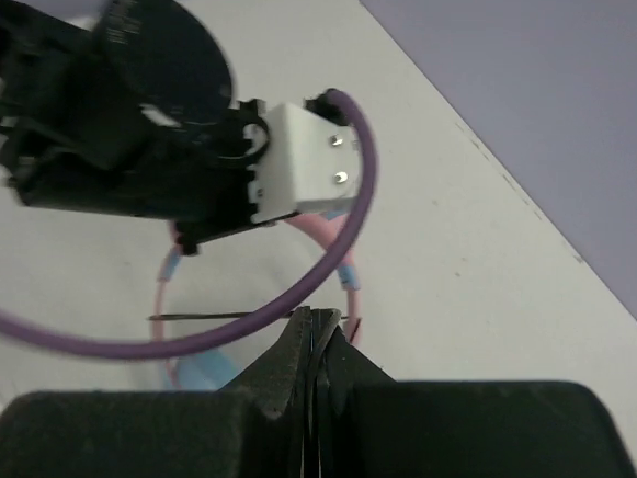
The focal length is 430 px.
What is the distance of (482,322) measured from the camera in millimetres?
542

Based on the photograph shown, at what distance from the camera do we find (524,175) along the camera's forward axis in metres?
0.662

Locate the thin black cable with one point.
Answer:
(219, 316)

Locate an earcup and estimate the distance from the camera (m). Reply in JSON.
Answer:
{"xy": [206, 372], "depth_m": 0.396}

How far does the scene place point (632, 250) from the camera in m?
0.583

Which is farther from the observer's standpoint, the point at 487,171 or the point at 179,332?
the point at 487,171

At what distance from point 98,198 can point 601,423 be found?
222mm

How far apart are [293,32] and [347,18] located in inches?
4.50

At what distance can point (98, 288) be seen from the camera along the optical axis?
1.421ft

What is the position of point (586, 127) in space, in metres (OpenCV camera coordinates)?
(0.351, -0.146, 0.565)

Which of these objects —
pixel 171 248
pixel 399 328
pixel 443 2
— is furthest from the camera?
pixel 443 2

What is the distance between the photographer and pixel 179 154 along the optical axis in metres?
0.199

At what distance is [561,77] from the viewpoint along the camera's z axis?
1.842ft

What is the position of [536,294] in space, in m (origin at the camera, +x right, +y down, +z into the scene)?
(0.297, 0.076, 0.586)

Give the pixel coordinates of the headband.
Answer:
[345,268]

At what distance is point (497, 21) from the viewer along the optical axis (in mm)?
596

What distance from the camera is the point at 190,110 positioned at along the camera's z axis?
0.549ft

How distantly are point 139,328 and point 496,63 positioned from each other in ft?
1.928

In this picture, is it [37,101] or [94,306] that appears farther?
[94,306]

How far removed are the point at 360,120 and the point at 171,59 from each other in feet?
0.335
